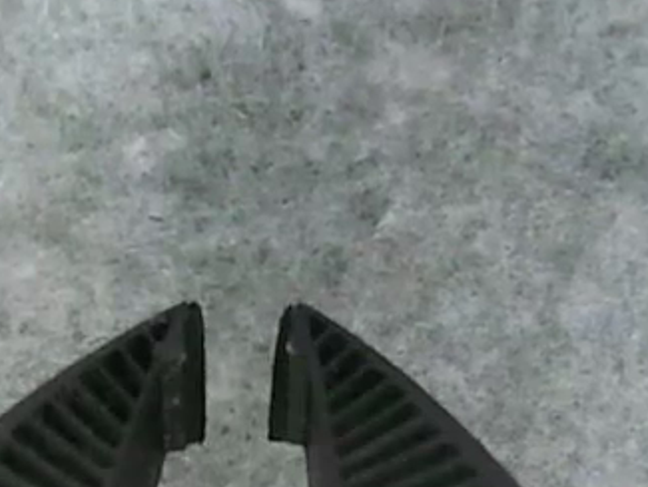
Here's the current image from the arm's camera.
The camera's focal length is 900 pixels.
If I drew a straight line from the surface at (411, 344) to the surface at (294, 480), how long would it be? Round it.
3 centimetres
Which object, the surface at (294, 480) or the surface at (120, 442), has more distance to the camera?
the surface at (294, 480)
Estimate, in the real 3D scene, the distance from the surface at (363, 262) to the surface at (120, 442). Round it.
5 centimetres
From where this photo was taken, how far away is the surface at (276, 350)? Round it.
13 centimetres
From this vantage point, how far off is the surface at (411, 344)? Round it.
15 centimetres
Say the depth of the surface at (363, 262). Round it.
14 centimetres
